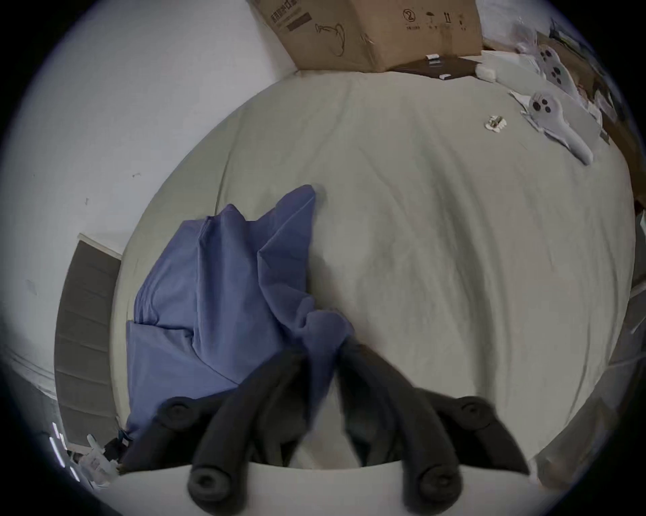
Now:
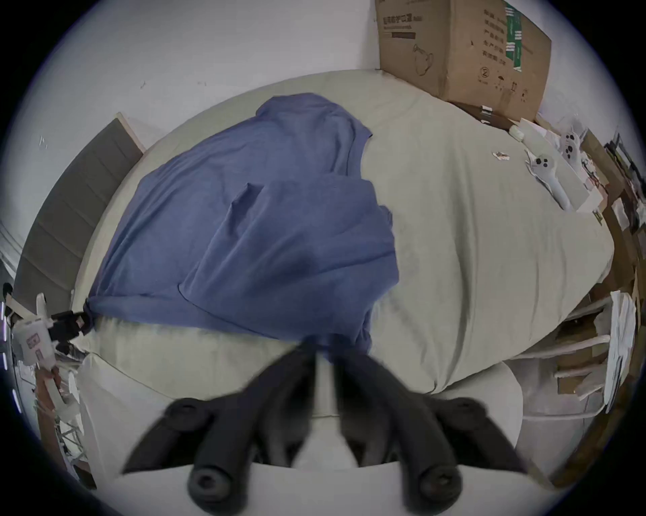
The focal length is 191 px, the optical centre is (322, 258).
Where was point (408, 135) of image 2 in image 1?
[359, 159]
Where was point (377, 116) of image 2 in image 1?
[307, 143]
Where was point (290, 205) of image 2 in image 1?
hidden
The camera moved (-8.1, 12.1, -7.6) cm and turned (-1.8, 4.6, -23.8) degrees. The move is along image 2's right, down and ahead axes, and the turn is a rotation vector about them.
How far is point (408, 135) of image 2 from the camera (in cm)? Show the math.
In image 1: (359, 159)
Lens distortion: too large to triangulate
Depth ≈ 25.9 cm
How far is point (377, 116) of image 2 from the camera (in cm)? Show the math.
In image 1: (307, 143)
Lens distortion: too large to triangulate
Depth ≈ 30.3 cm
